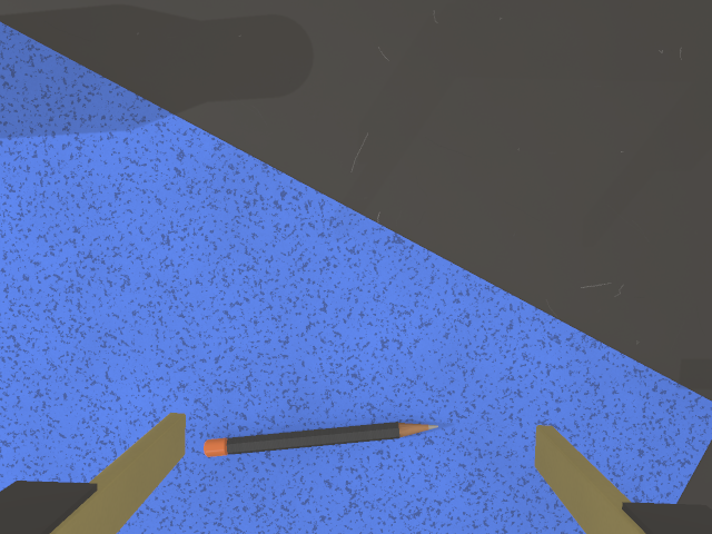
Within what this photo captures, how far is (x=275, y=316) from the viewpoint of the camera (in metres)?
0.24

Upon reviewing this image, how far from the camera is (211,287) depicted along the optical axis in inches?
9.54

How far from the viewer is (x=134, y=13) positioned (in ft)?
0.79

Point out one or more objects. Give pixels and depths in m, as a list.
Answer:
- pencil [312, 438]: 0.236 m

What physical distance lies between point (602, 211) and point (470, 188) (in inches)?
2.18

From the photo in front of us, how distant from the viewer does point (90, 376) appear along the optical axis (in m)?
0.24

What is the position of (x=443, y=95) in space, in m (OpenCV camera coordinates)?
(0.036, -0.071, 0.240)

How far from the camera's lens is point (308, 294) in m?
0.24

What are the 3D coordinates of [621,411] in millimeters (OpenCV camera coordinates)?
(110, 60, 241)

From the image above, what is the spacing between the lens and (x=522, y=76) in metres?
0.24

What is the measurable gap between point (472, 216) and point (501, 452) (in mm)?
99

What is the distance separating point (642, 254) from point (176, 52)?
210 mm

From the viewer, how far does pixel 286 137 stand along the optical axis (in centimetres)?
24.1

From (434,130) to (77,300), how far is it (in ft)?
0.54

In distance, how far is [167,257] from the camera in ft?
0.80
